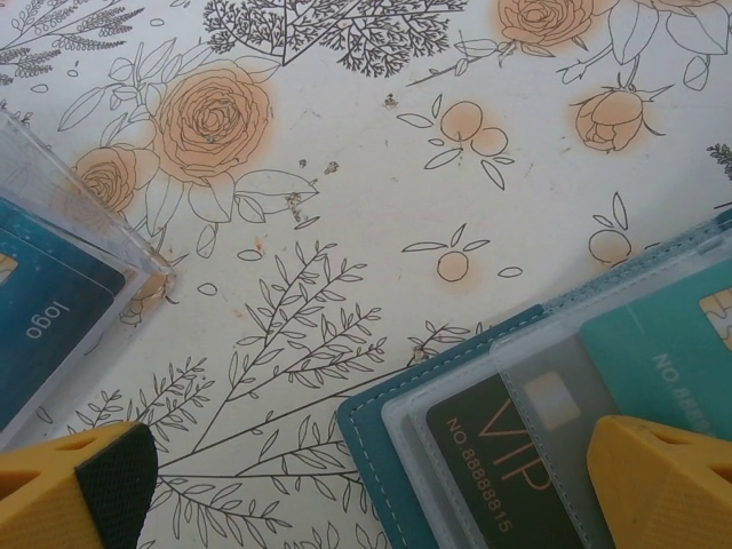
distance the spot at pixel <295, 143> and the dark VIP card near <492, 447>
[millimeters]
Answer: Approximately 99 millimeters.
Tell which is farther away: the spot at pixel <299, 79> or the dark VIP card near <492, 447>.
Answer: The spot at pixel <299, 79>.
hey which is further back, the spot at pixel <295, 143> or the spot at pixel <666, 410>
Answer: The spot at pixel <295, 143>.
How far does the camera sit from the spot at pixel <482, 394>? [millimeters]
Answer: Approximately 102 millimeters.
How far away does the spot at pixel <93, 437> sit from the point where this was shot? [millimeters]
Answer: Approximately 84 millimeters.
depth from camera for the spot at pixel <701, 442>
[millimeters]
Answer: Approximately 76 millimeters.
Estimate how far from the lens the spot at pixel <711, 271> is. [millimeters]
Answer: Approximately 94 millimeters.
